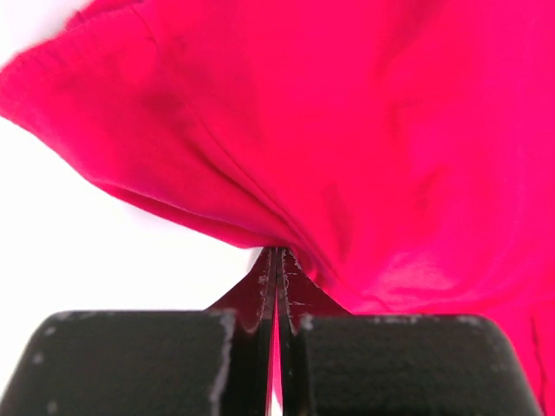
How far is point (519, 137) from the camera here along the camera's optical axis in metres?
0.14

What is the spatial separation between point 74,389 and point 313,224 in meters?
0.11

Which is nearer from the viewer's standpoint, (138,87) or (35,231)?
(138,87)

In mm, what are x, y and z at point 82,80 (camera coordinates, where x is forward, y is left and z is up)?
(114, 67, 44)

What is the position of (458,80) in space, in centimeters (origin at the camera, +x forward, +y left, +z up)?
(12.4, -6.6, 4.8)

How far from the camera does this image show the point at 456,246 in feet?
0.48

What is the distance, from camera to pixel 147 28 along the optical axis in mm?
109

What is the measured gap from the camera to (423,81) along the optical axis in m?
0.12

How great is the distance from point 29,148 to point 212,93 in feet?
0.28

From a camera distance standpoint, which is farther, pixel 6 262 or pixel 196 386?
pixel 6 262

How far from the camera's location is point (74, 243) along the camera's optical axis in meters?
0.16

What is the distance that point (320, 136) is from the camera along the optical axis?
0.424 feet

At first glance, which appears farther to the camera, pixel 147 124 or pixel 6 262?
pixel 6 262

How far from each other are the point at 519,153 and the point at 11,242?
23.0cm

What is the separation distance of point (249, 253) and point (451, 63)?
0.382 ft

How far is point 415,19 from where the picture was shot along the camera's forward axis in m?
0.12

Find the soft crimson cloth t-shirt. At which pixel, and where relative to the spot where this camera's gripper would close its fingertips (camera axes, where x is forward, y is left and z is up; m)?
[390, 130], offset (-0.019, -0.044, 0.049)

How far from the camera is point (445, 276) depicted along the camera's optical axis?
0.15 meters
